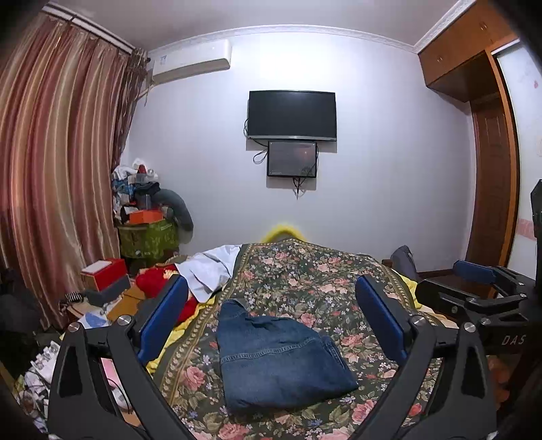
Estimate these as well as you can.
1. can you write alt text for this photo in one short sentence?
a robot gripper reaches toward folded blue clothing on a floral bedspread in a cluttered bedroom.
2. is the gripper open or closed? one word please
open
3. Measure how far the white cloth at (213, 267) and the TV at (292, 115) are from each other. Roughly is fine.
1.3 m
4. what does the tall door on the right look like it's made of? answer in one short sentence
it looks like it's made of brown wood.
